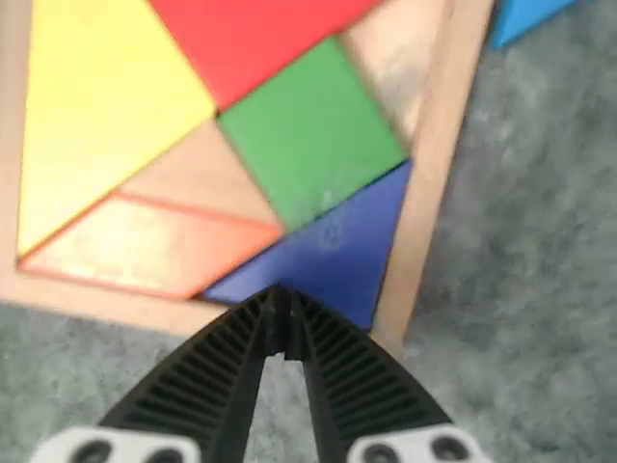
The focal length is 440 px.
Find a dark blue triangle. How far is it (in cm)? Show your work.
Position in the image: (334, 257)
Endpoints: (304, 226), (369, 329)
Apparent size = √((369 - 304)² + (329 - 226)²) = 122 px
True size ≈ 3.4 cm
Depth = focal length · true size / apparent size = 440 · 3.4 / 122 = 12.3 cm
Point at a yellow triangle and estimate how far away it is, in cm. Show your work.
Position in the image: (107, 97)
Endpoints: (25, 125), (186, 134)
Apparent size = √((186 - 25)² + (134 - 125)²) = 161 px
True size ≈ 4.3 cm
Depth = focal length · true size / apparent size = 440 · 4.3 / 161 = 11.8 cm
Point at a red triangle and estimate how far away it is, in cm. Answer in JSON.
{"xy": [250, 34], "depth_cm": 11.0}
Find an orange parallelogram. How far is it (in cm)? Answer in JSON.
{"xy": [146, 247], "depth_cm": 12.2}
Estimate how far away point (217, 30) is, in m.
0.110
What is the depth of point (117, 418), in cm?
7.8
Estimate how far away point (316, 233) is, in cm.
11.8
